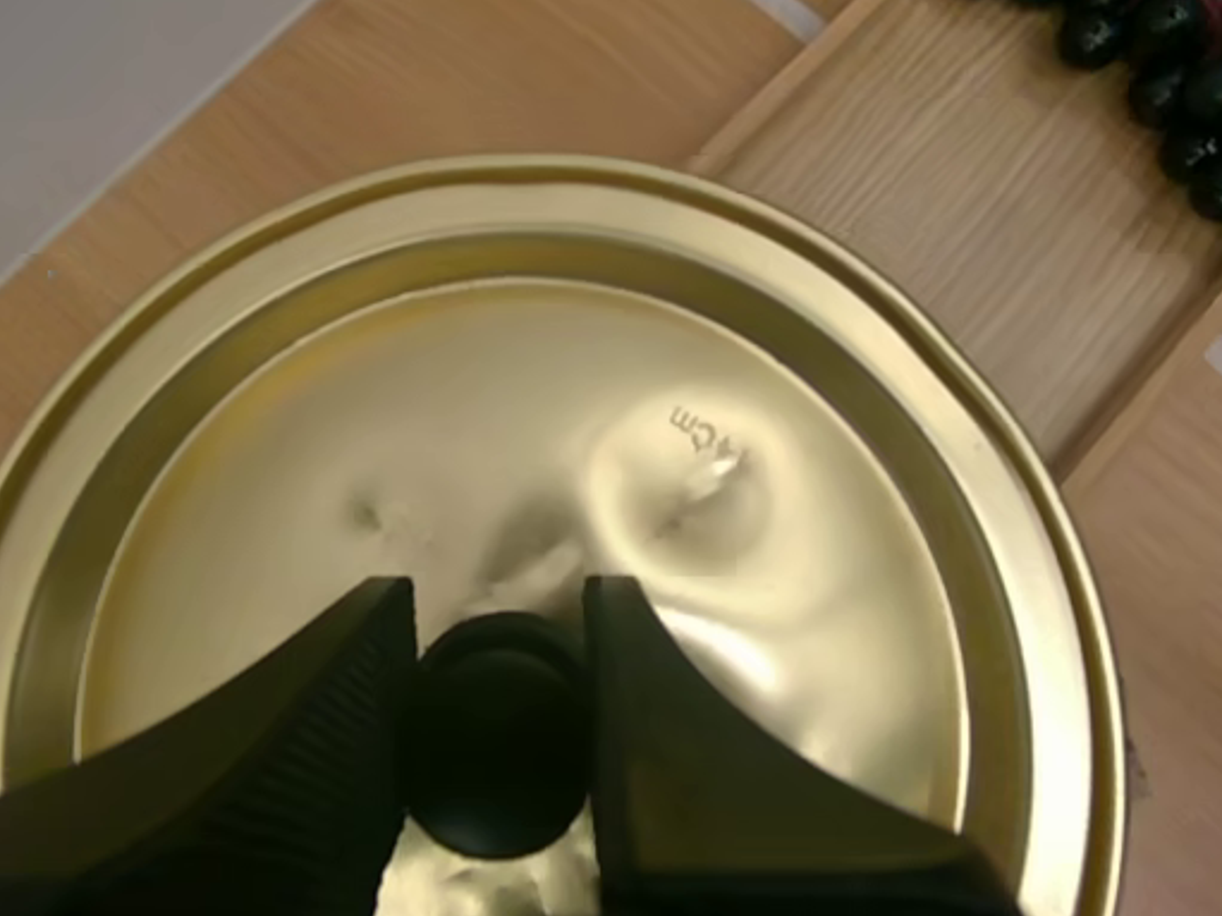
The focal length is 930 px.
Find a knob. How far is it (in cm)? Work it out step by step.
Location: (498, 744)
Opposite edges: (495, 615), (495, 859)
Apparent size = 859 − 615 = 244 px
Actual size ≈ 2.9 cm
Distance from the camera = focal length × actual size ÷ apparent size = 930 × 2.9 ÷ 244 = 11.1 cm
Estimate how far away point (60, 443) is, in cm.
13.9
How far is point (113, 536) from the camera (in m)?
0.14
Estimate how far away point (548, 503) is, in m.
0.15
